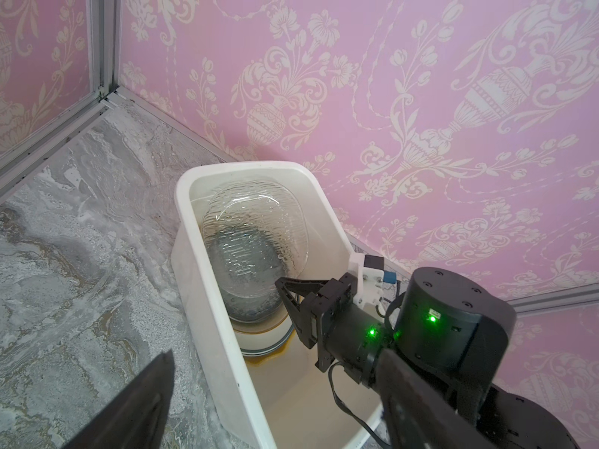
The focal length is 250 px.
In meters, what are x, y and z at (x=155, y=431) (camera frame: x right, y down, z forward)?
(-0.047, 0.063, 0.079)

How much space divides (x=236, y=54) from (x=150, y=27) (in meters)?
0.162

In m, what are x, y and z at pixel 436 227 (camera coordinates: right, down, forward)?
(0.334, 0.006, 0.661)

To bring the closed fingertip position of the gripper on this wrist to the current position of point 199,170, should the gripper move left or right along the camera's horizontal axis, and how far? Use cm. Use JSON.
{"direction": "left", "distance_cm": 11.2}

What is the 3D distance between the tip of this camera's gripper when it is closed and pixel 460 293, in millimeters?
174

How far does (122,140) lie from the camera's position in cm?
43.7

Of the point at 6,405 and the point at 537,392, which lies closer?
the point at 6,405

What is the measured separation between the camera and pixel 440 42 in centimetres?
39.0

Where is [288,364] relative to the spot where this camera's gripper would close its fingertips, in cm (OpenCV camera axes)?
(-1.1, 17.9, 34.9)

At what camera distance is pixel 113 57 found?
0.455m

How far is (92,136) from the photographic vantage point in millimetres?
410

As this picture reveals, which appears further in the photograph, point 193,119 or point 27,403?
point 193,119

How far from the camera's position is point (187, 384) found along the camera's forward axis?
346 mm

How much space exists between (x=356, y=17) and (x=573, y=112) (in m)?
0.368

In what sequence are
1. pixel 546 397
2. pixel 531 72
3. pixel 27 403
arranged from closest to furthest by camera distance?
pixel 27 403 < pixel 531 72 < pixel 546 397

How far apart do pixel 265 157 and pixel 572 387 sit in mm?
900

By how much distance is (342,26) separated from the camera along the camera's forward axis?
0.390 metres

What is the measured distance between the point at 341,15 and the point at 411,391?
454mm

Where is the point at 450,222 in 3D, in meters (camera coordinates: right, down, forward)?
(0.356, -0.005, 0.642)

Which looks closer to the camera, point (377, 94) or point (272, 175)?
point (272, 175)

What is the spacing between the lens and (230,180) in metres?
0.340

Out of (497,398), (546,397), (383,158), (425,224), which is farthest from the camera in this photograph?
(546,397)

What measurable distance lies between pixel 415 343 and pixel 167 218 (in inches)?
15.93

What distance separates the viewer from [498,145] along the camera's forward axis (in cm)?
49.0

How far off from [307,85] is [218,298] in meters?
0.384

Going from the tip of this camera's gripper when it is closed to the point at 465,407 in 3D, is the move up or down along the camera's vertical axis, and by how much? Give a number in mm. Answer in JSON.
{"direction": "down", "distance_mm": 73}

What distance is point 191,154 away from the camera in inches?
20.29
